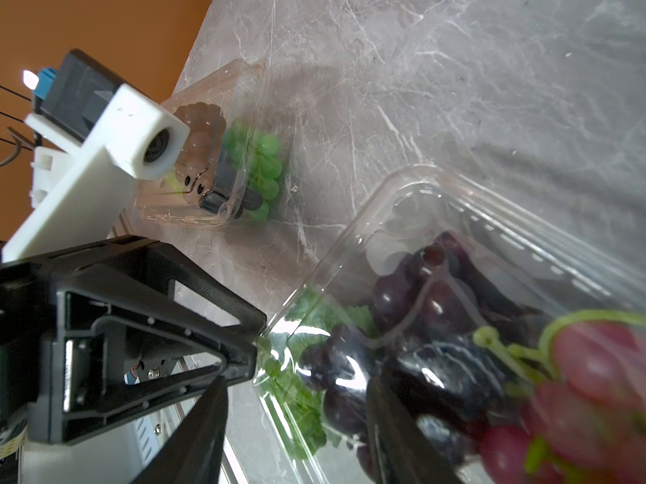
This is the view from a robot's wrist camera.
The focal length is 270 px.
Measure how far the spot at [7, 103] and the spot at [270, 155] are from each other. Use centimeters. Just the number.
Answer: 50.1
Measure how far the spot at [214, 144] and the spot at [209, 167] are from each other. Use centimeters. Just the number.
Answer: 1.9
Measure how far the spot at [352, 206] and the spot at [55, 176] are from each other. Use centimeters. Just the number.
Answer: 17.4
